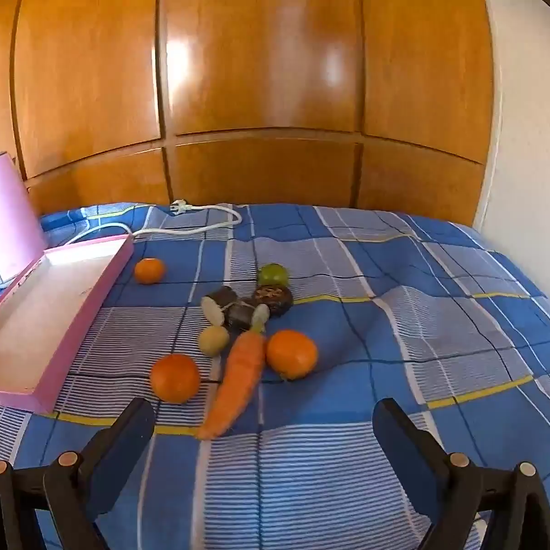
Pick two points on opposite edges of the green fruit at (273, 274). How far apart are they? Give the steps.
Physical span ≈ 3.2 cm
Opposite edges: (258, 273), (288, 275)
Apparent span = √((288 - 258)² + (275 - 273)²) = 30 px
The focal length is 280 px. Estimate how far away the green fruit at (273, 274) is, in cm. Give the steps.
Distance = focal length × physical span / apparent span = 280 × 3.2 / 30 = 29.9 cm
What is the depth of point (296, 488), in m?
0.15
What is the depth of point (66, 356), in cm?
21.4
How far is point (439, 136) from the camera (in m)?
0.44
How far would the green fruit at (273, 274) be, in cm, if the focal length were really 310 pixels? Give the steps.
Distance = focal length × physical span / apparent span = 310 × 3.2 / 30 = 33.1 cm
